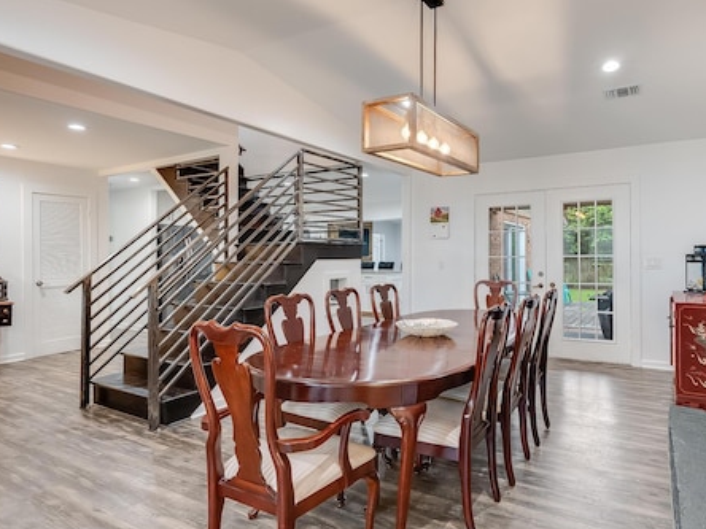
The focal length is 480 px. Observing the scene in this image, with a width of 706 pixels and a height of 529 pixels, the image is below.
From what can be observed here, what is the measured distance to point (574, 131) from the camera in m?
4.64

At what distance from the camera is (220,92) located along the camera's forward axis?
3767 millimetres

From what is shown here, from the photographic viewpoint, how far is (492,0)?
289 cm

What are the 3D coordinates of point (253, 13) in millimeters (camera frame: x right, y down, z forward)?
(-640, -1665, 3242)

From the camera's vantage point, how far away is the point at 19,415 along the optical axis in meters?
3.99

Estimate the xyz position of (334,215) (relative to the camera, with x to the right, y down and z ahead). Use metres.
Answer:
(-0.19, -0.61, 5.92)

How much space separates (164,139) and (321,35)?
86.4 inches

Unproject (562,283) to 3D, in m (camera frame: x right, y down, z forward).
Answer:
(2.42, 0.22, 5.32)

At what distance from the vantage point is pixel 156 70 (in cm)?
332

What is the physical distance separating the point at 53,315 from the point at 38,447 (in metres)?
3.64

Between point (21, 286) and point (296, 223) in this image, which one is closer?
point (296, 223)

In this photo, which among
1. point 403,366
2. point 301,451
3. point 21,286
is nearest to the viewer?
point 301,451

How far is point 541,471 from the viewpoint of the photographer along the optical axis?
2.62 meters

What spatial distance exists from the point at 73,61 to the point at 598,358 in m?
5.28

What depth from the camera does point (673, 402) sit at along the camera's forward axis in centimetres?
353

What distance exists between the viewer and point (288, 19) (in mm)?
3333

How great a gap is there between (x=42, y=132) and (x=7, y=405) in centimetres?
242

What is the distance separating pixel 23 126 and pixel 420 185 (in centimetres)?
417

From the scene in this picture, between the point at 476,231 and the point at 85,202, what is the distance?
199 inches

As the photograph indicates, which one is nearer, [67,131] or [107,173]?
[67,131]

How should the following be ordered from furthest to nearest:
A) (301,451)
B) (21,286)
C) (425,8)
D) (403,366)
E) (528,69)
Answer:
1. (21,286)
2. (528,69)
3. (425,8)
4. (403,366)
5. (301,451)

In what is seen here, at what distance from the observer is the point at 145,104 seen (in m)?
4.39

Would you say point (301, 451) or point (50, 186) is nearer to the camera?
point (301, 451)
